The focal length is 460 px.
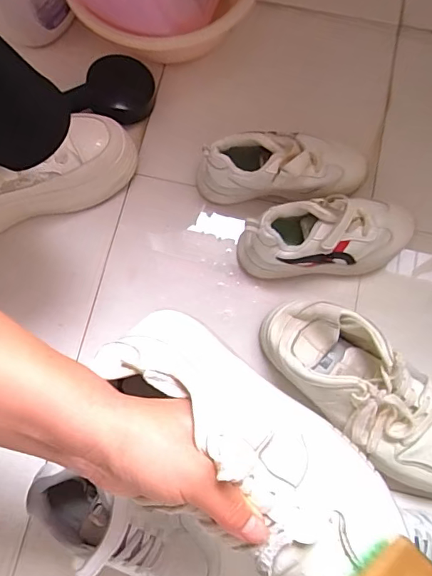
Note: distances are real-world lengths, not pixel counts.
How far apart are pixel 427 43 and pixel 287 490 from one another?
0.599m

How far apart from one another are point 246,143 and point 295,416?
31.4cm

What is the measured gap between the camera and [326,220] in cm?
47.3

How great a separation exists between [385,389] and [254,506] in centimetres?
20.7

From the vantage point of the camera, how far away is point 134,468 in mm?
244

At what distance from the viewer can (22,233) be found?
534mm

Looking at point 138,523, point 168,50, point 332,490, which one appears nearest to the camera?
point 332,490

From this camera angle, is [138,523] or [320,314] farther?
[320,314]

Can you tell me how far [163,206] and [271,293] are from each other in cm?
16.8

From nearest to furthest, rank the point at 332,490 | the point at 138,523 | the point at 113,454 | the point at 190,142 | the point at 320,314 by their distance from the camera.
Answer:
the point at 113,454, the point at 332,490, the point at 138,523, the point at 320,314, the point at 190,142

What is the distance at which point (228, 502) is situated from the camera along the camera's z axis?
0.827 feet

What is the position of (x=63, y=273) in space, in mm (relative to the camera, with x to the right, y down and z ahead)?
(-175, -17, 529)

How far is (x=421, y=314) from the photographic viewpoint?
186.9 centimetres

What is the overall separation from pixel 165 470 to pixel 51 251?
360 millimetres

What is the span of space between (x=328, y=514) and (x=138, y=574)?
0.230 metres

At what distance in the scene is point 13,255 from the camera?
1.719 ft

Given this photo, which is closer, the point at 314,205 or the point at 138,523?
the point at 138,523

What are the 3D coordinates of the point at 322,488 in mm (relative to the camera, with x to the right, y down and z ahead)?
(63, 120, 274)

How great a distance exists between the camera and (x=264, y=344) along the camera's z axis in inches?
18.66

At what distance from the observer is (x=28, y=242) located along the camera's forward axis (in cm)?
53.2

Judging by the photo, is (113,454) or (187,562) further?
(187,562)

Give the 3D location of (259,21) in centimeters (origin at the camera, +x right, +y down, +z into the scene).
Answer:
(5.9, -35.8, 61.7)

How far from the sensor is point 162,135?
573 mm
